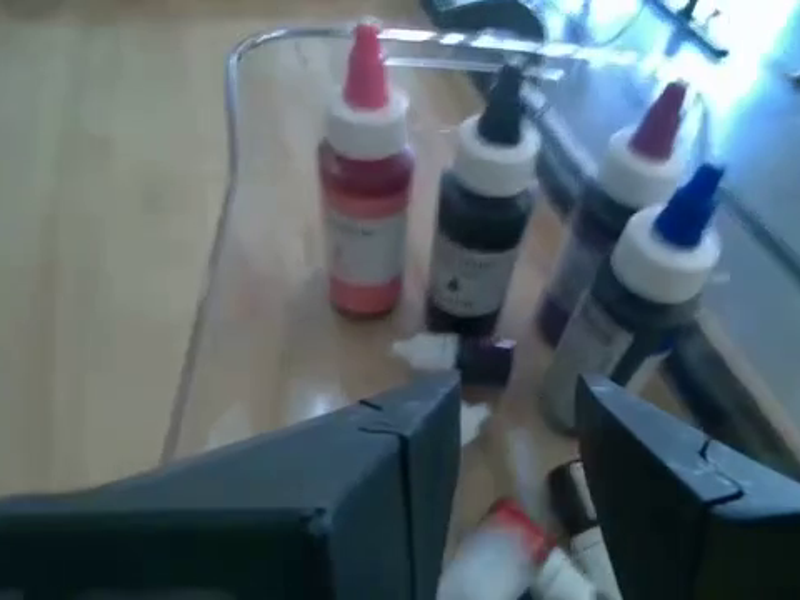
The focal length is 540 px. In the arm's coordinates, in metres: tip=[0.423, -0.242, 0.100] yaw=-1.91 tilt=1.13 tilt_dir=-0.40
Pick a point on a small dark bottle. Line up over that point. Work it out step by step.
Small dark bottle: at (487, 182)
Where the gripper would land: (470, 554)
Offset right in the image ≈ -0.006 m, ignoring height (the point only appears right of the landing spot because of the viewpoint)
Offset up in the image ≈ 0.085 m
Image right, in the arm's axes = (cos(yaw), sin(yaw)) = (cos(-1.91), sin(-1.91)) = (-0.333, -0.943)
Image up, in the arm's axes = (-sin(yaw), cos(yaw)) = (0.943, -0.333)
Move = offset right · image right + offset up · image up = -0.006 · (-0.333, -0.943) + 0.085 · (0.943, -0.333) = (0.082, -0.023) m
New position = tip + move = (0.423, -0.242) + (0.082, -0.023) = (0.505, -0.265) m
Length of the move = √(0.082² + (-0.023)²) = 0.085 m
Lined up before the move (within 0.02 m)? 0.085 ≥ 0.02, so no
